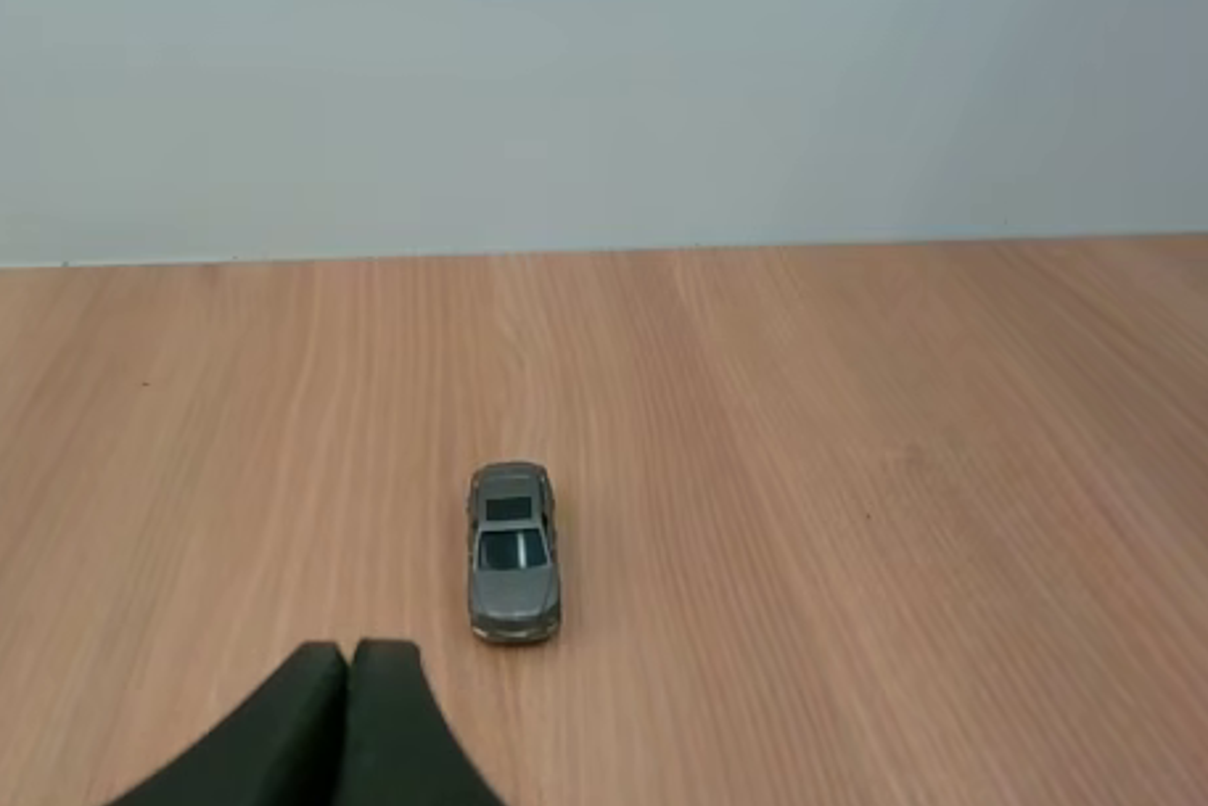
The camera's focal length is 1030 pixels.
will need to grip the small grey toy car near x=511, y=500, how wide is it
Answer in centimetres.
Approximately 2.5 cm.
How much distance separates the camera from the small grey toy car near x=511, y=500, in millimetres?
I'd estimate 303 mm.
